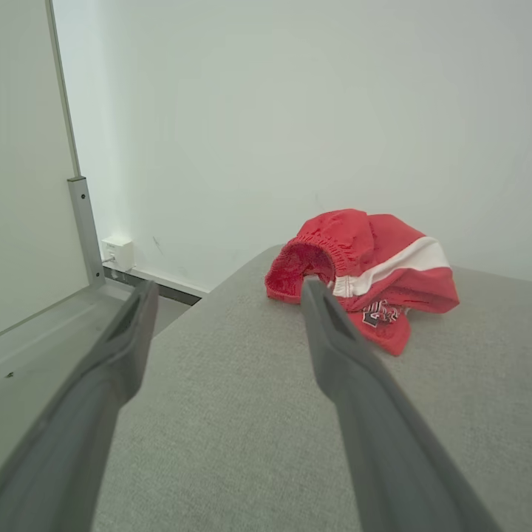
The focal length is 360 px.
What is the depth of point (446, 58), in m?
0.553
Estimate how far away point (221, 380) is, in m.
0.315
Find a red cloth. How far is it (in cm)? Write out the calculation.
Position in the image: (377, 261)
Edges: (293, 238), (447, 310)
Span in the image = √((447 - 293)² + (310 - 238)²) = 170 px
Actual span ≈ 16.7 cm
Distance = focal length × actual span / span in the image = 360 × 16.7 / 170 = 35.4 cm
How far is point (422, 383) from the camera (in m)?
0.294
